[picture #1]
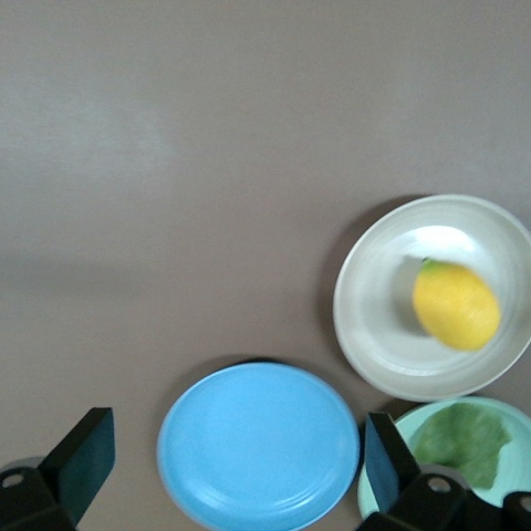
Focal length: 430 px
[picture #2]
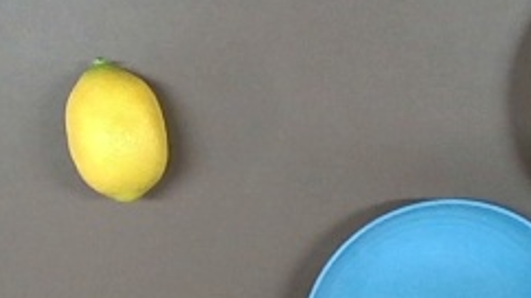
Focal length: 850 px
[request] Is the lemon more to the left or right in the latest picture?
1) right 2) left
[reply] 2
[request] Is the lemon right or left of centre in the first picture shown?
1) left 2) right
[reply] 2
